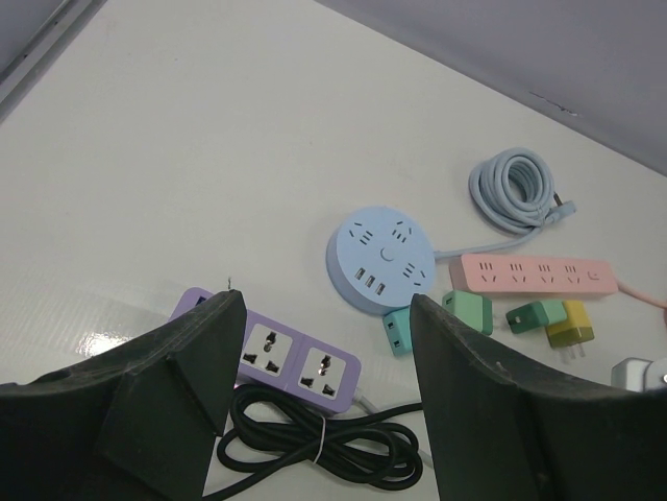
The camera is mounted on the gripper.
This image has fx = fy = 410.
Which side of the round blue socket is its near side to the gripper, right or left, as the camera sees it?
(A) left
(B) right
(A) left
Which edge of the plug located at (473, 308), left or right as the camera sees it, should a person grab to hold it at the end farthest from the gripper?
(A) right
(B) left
(A) right
